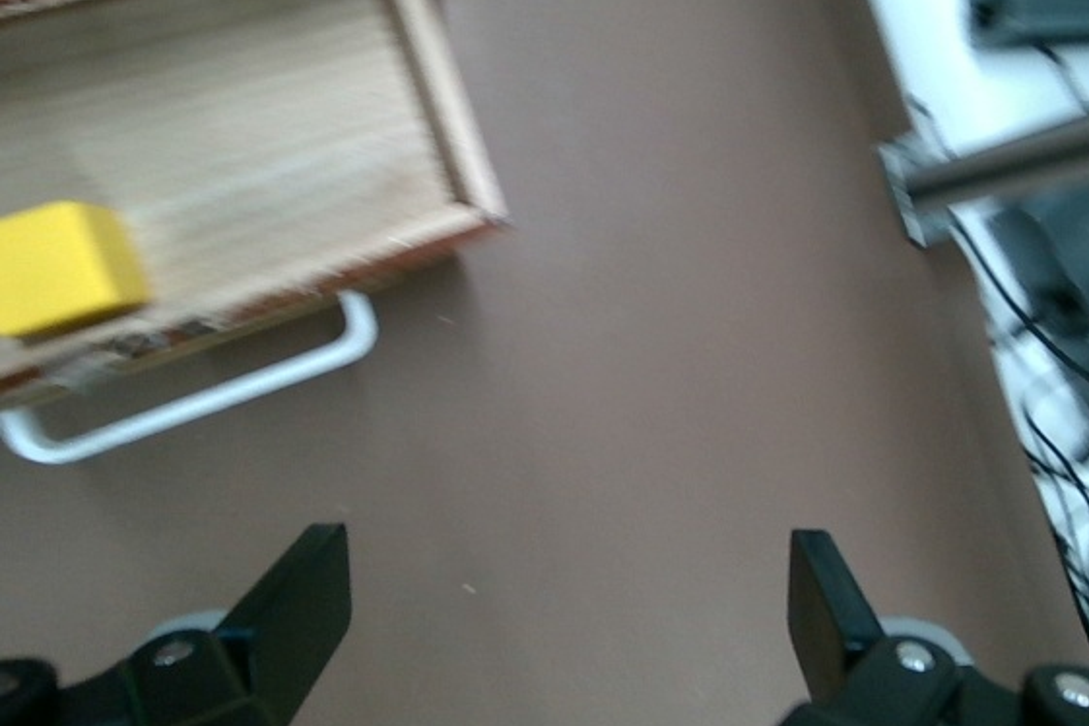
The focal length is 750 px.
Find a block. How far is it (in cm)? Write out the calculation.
Location: (68, 268)
Endpoints: (43, 204), (80, 327)
Size in the image = √((80 - 43)² + (327 - 204)²) = 128 px
Real size ≈ 5.6 cm
Depth = focal length · real size / size in the image = 750 · 5.6 / 128 = 32.8 cm
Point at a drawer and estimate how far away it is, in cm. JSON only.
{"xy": [253, 117], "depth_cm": 39.0}
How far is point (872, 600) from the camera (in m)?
0.599
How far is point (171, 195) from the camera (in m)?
0.380
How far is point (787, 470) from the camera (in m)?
0.588
